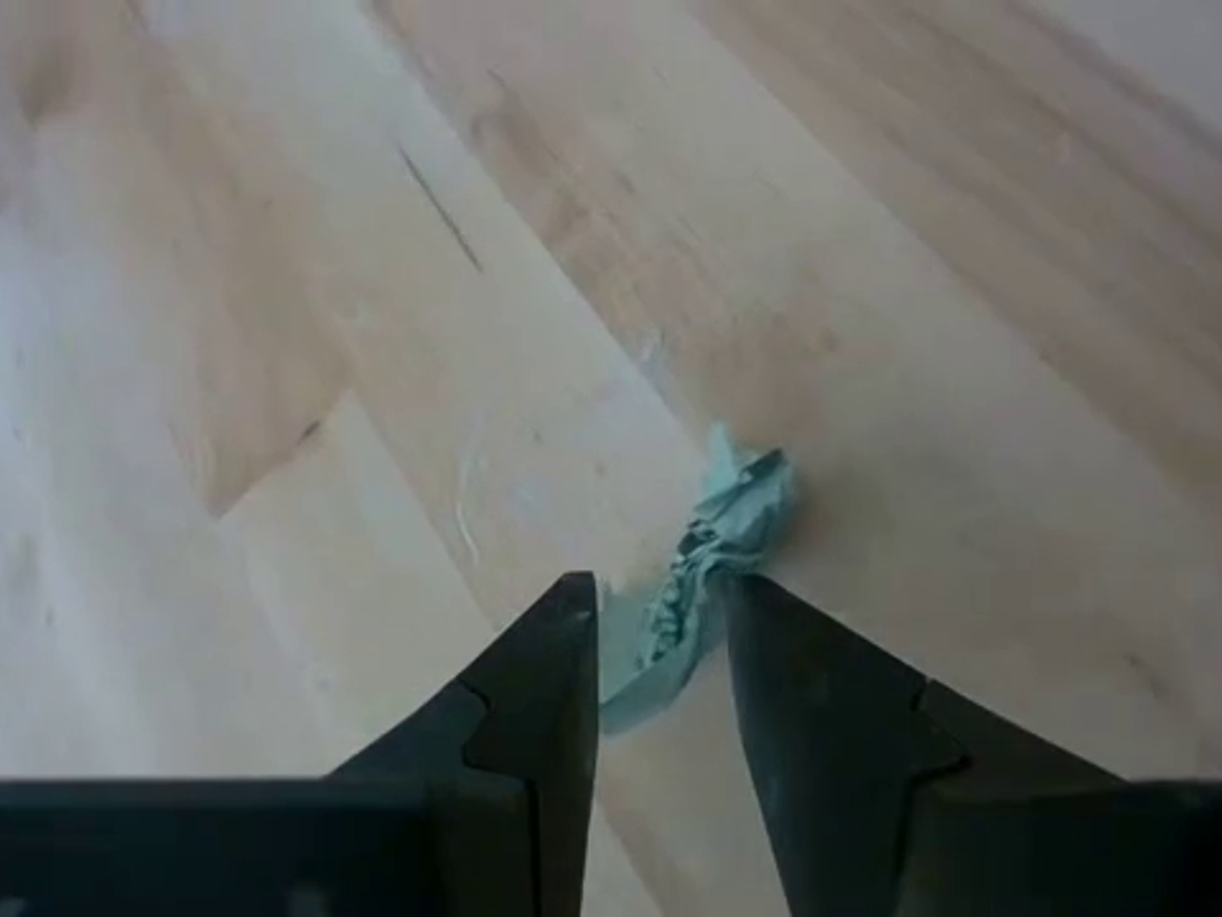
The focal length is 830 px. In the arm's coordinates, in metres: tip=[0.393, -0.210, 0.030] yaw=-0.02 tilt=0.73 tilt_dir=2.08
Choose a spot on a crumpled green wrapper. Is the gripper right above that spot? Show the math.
Crumpled green wrapper: pixel (698, 566)
Where the gripper would land: (686, 614)
Offset right in the image ≈ 0.002 m
Offset up in the image ≈ 0.006 m
Image right, in the arm's axes = (cos(yaw), sin(yaw)) = (cos(-0.02), sin(-0.02)) = (1.000, -0.020)
Image up, in the arm's axes = (-sin(yaw), cos(yaw)) = (0.020, 1.000)
Move = offset right * image right + offset up * image up = 0.002 * (1.000, -0.020) + 0.006 * (0.020, 1.000) = (0.002, 0.006) m
New position = tip + move = (0.393, -0.210) + (0.002, 0.006) = (0.395, -0.204) m
Length of the move = sqrt(0.002^2 + 0.006^2) = 0.006 m
Lined up (within 0.02 m)? 0.006 < 0.02, so yes
